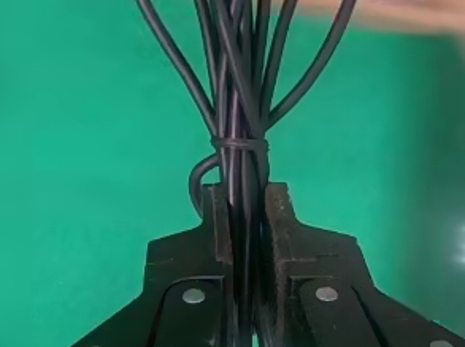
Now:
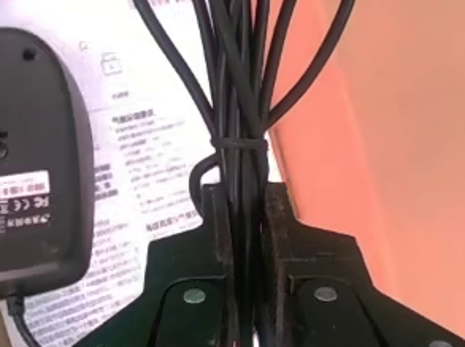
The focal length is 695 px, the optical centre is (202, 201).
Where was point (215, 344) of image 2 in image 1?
on the gripper
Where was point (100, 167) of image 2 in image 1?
out of view
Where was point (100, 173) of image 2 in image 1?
out of view
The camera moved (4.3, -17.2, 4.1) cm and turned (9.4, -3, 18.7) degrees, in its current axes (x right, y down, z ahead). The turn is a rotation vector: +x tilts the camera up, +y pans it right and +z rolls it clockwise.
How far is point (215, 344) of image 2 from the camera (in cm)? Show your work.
Match in image 1: it moves with the camera, so can't triangulate
Estimated depth ≈ 10.2 cm
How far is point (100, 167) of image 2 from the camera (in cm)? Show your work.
Match in image 1: out of view, so can't triangulate
Estimated depth ≈ 31.9 cm
